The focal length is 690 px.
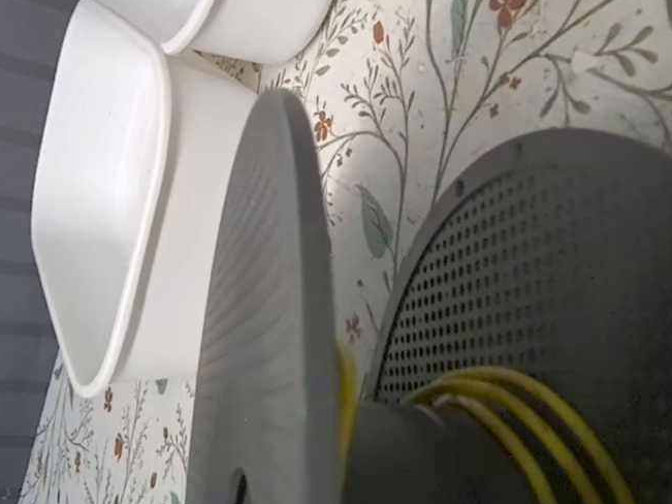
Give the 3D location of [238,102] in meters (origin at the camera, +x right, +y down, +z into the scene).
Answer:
(-0.046, -0.066, 0.316)

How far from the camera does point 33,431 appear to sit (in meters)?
0.694

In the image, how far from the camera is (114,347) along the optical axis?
11.90 inches

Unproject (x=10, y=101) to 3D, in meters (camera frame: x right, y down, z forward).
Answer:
(-0.274, -0.119, 0.559)

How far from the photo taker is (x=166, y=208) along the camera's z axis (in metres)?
0.289

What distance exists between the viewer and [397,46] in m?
0.268

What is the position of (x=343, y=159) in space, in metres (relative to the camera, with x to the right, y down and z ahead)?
(0.002, -0.037, 0.290)

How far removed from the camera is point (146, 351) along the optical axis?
1.043 ft

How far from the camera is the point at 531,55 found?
214 millimetres

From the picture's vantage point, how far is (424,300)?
0.671ft

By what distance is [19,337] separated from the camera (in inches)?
25.47

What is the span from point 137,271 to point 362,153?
0.105 metres

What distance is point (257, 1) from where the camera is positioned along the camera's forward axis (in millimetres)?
282
